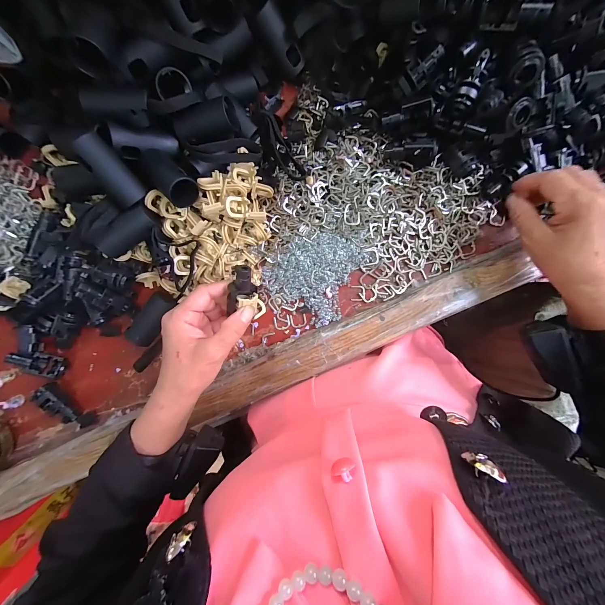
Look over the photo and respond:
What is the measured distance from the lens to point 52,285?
302 mm

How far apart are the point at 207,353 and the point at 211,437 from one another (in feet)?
0.35

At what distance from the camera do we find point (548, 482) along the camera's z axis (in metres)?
0.15

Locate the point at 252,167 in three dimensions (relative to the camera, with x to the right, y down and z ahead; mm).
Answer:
(-56, -149, 285)

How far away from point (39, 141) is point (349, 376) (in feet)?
1.49

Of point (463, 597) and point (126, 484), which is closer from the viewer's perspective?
point (463, 597)

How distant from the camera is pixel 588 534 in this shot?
124mm

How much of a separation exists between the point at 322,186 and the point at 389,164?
0.08 meters

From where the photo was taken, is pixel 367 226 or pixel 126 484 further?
pixel 367 226

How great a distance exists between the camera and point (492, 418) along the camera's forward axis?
25.9 centimetres

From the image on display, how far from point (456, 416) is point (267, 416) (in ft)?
0.63

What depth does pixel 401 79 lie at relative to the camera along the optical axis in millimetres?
265

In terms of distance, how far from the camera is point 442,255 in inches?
12.18

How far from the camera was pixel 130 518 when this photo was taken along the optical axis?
0.21 meters

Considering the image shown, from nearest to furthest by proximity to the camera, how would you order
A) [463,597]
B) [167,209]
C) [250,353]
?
[463,597] → [167,209] → [250,353]

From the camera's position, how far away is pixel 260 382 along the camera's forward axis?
30.4 centimetres

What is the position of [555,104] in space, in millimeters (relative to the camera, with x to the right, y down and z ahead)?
(244, -191, 249)

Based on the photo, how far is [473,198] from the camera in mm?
303

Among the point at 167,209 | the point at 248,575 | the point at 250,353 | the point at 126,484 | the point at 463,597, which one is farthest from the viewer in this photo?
the point at 250,353

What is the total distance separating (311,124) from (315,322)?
0.24 m

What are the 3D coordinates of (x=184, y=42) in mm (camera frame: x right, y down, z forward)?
(-107, -235, 233)

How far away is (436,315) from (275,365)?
19.4 cm

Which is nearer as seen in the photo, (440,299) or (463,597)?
(463,597)
